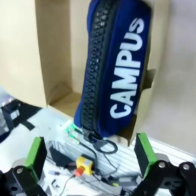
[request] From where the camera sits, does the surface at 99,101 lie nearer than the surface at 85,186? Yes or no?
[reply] Yes.
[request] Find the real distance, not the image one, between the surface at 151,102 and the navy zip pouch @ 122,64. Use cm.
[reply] 13.6
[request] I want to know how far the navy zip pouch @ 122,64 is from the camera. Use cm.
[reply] 18.0
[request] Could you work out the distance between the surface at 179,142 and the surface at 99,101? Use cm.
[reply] 21.2
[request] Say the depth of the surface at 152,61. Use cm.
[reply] 17.3
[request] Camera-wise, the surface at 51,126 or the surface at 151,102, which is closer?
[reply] surface at 151,102
